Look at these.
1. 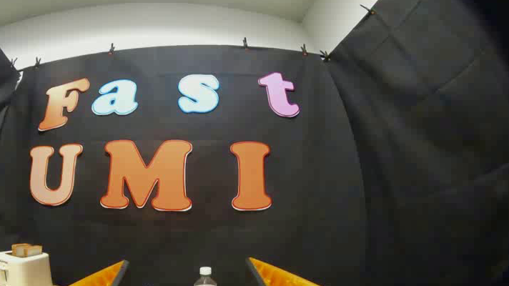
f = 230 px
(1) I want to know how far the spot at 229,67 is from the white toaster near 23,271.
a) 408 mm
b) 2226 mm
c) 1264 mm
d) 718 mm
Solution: c
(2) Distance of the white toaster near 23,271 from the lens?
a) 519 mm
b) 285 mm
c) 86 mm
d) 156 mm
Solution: b
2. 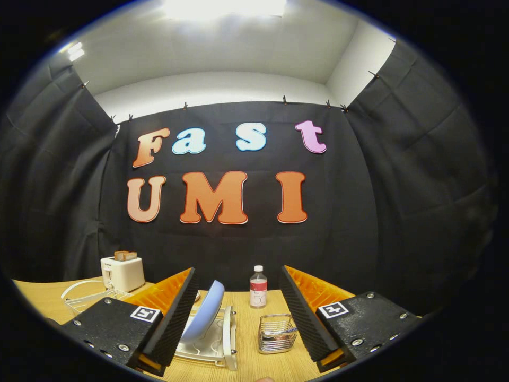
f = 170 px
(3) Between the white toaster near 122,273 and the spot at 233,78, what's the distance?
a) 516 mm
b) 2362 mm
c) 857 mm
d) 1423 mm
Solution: b
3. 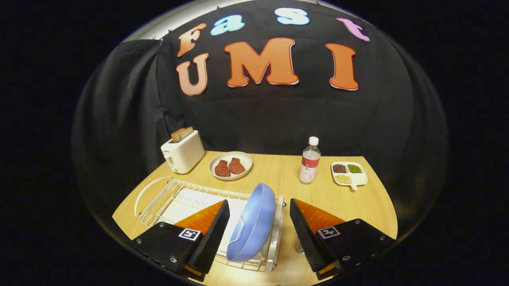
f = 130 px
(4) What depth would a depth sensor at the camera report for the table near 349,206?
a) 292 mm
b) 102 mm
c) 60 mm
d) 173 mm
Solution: a
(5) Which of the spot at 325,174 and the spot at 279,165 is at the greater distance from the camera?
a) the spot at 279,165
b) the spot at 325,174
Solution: a
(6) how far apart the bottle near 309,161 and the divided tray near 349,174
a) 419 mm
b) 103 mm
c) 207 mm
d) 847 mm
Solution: c
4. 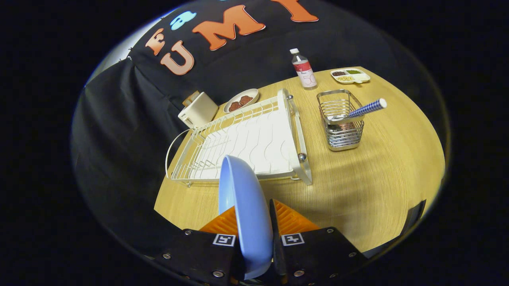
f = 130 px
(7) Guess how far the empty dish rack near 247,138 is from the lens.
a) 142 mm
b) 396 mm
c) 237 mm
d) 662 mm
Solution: b
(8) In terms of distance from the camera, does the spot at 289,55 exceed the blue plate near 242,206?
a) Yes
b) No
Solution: a
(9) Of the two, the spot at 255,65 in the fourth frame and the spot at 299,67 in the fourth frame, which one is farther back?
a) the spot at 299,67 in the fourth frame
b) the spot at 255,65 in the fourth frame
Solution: b
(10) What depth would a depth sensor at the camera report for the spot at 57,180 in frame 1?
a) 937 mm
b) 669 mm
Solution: b
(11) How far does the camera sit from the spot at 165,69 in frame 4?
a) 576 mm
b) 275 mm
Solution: a
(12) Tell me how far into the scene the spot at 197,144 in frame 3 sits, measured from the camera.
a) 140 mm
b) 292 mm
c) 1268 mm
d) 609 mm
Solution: d
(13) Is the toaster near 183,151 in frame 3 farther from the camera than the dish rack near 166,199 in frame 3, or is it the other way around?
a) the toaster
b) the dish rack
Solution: a
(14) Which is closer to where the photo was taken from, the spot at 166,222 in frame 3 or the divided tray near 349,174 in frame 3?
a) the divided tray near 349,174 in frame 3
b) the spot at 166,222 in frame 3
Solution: b
